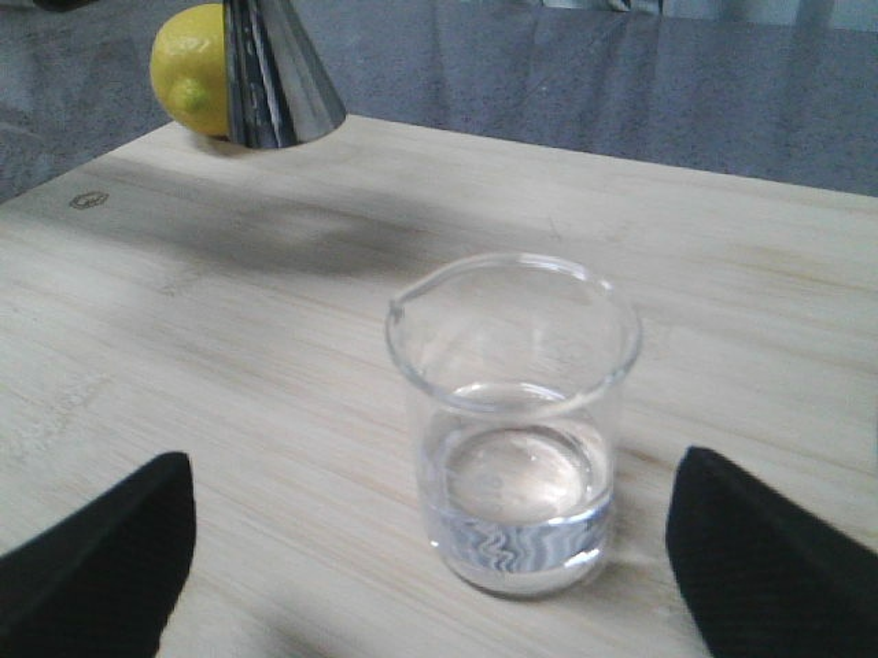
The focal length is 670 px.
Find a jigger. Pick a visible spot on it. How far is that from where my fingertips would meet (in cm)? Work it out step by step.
Where the fingertips would meet: at (448, 496), depth ≈ 11.7 cm
Jigger: at (284, 103), depth ≈ 22.5 cm
Forward = object depth - fingertip depth = 22.5 - 11.7 = 10.8 cm
Right of the fingertips ≈ -5.4 cm
Down from the fingertips ≈ -10.2 cm
Straight-line distance = √(forward² + right² + down²) = √(10.8² + (-5.4)² + (-10.2)²) = 15.8 cm
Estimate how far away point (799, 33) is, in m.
0.532
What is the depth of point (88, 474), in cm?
19.0
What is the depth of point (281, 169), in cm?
34.3
